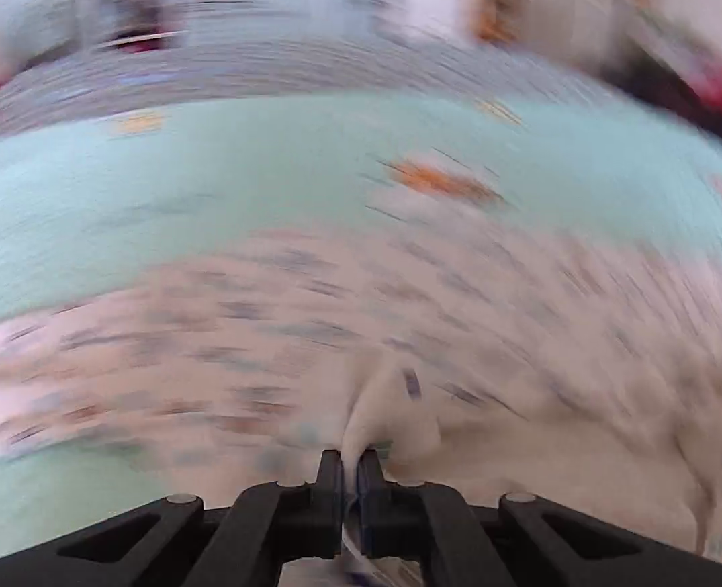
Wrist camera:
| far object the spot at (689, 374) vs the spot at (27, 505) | the spot at (689, 374) |
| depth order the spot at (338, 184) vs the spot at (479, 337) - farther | the spot at (338, 184) |
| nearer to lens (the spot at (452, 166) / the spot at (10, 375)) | the spot at (10, 375) |
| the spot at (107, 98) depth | 31.4 inches |
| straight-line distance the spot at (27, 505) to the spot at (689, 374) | 16.1 inches |
